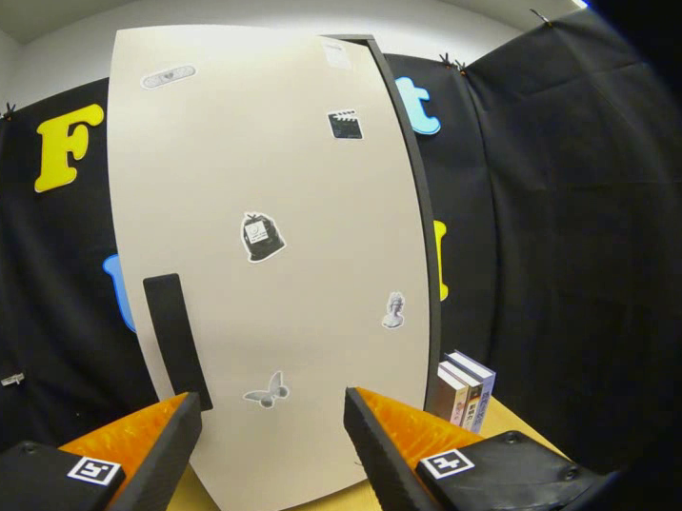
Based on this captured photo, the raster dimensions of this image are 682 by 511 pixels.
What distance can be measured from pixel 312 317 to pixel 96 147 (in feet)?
2.76

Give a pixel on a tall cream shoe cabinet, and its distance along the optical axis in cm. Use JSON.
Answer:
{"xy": [262, 223], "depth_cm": 26.4}

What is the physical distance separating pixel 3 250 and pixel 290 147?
3.083 ft

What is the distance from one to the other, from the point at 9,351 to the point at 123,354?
1.332 ft

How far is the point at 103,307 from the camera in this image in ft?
2.09

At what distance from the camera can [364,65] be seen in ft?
1.07

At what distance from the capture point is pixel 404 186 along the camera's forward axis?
34.9 centimetres

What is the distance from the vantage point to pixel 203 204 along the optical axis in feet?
0.77

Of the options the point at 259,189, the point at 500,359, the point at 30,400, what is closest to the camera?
the point at 259,189

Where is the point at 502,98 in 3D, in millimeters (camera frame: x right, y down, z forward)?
(549, -553, 769)

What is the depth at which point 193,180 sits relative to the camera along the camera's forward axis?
230 millimetres

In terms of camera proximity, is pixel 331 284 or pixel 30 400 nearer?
pixel 331 284

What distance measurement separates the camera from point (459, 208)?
86.8cm

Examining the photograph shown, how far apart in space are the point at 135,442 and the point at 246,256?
20.0 cm

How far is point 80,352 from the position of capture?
0.59 meters

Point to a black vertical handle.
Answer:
(175, 337)

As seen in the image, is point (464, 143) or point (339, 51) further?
point (464, 143)

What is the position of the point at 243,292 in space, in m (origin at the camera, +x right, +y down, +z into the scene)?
(-0.083, 0.037, 0.258)

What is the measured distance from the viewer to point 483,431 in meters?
0.55
